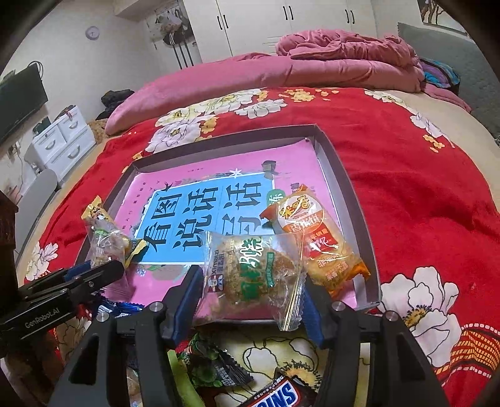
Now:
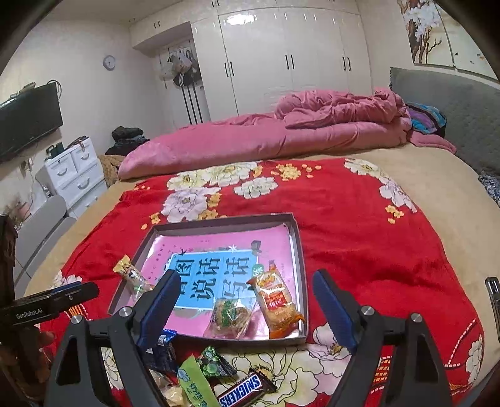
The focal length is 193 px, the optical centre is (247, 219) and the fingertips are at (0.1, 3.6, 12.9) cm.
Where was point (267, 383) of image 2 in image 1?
[309, 396]
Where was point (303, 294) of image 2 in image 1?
[357, 228]
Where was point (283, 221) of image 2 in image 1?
[305, 136]
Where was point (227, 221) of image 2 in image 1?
[228, 139]
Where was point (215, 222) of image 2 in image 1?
[210, 143]
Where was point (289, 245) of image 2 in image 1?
[318, 165]
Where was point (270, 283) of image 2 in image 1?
[302, 211]
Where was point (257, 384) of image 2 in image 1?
[290, 399]
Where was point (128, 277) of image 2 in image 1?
[93, 223]
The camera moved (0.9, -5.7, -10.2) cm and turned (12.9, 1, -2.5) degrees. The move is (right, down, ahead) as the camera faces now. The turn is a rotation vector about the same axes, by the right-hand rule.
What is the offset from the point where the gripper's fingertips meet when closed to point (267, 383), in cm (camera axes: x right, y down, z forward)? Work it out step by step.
In image 1: (309, 396)
Lens distortion: noticeable, but triangulation still works here
Corrected for the turn = (309, 396) rotated by (-12.9, -1, 2.5) degrees = (312, 501)
Disparity in y = 501 - 383 = 118 px
Pixels from centre = 501 - 219 = 282 px
Depth = (focal length * move down - pixels from centre * move ahead) / disparity = (193 * (-5.7) - 282 * (-10.2)) / 118 = (-1100.1 - (-2876.4)) / 118 = 1776.3 / 118 = 15.1 cm
Right of the camera ≈ 2.2 cm
Down from the camera ≈ 17.8 cm
Offset = (right, down, depth) - fingertips = (2.2, 17.8, 15.1) - (0.1, 3.6, 12.9) = (2.1, 14.2, 2.2) cm
Between the fingers? no
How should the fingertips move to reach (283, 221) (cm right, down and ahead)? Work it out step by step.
In image 1: (305, 136)
Lens distortion: too large to triangulate
Depth ≈ 35.7 cm
Right of the camera ≈ 6.8 cm
Down from the camera ≈ 0.5 cm
Offset = (right, down, depth) - fingertips = (6.8, 0.5, 35.7) - (0.1, 3.6, 12.9) = (6.7, -3.1, 22.8) cm
Between the fingers? no
